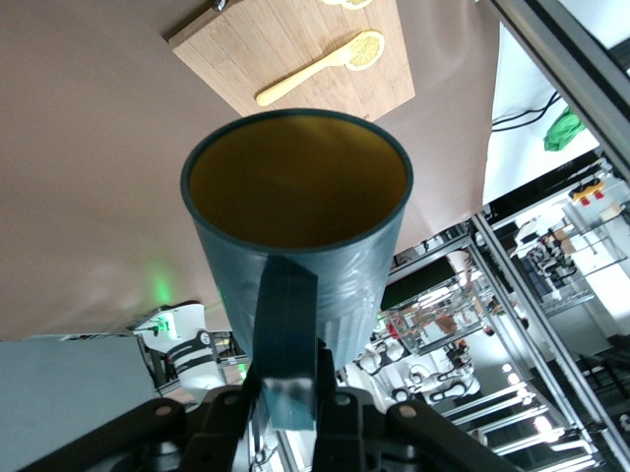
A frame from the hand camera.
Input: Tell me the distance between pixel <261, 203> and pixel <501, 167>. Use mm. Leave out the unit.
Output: 1217
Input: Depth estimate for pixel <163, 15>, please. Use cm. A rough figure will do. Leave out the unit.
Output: 37
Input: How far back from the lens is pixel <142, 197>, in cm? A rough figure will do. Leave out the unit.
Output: 61
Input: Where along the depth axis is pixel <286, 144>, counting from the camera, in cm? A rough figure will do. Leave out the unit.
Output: 16
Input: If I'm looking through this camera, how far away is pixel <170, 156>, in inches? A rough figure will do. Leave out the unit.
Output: 22
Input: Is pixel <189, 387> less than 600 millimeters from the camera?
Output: No
